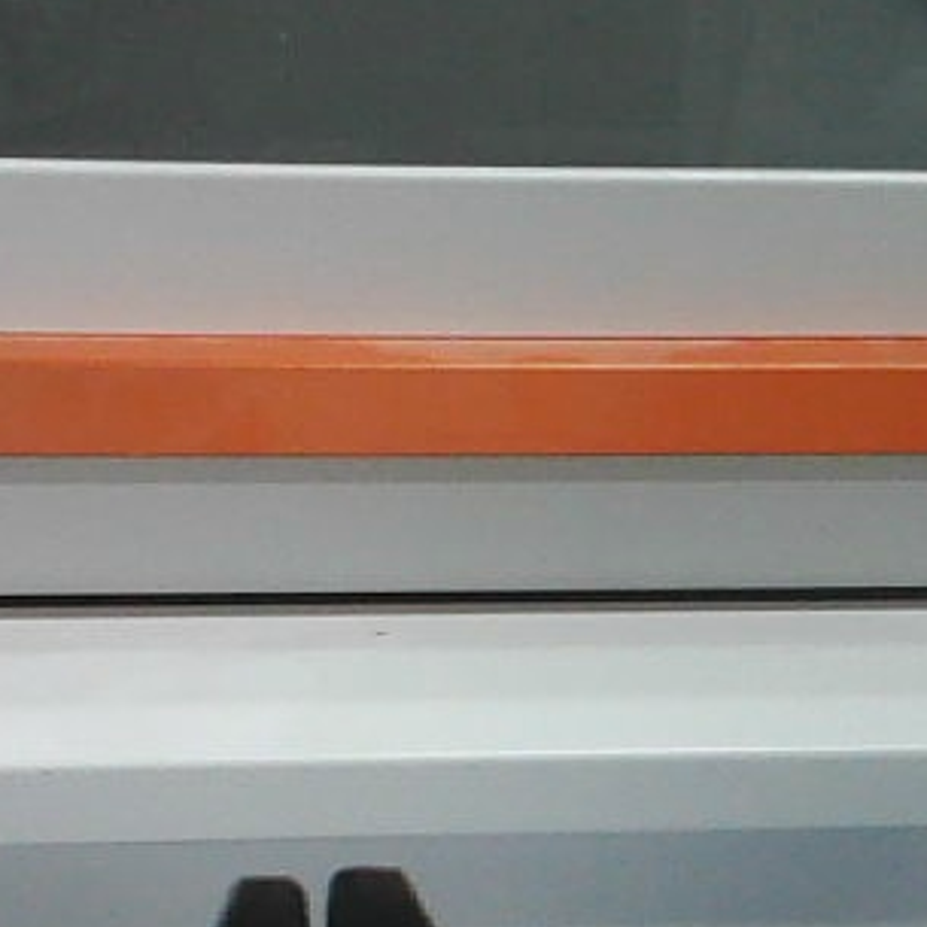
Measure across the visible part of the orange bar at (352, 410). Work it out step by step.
Real size ≈ 2.6 cm
Opposite edges: (352, 339), (352, 455)
Apparent size = 455 - 339 = 116 px
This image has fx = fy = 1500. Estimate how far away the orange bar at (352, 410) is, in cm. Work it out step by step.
Depth = focal length * real size / apparent size = 1500 * 2.6 / 116 = 33.6 cm
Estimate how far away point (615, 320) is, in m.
0.341
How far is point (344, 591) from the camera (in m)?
0.362
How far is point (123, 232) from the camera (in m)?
0.323
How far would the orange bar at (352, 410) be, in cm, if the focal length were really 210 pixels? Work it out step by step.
Depth = focal length * real size / apparent size = 210 * 2.6 / 116 = 4.7 cm
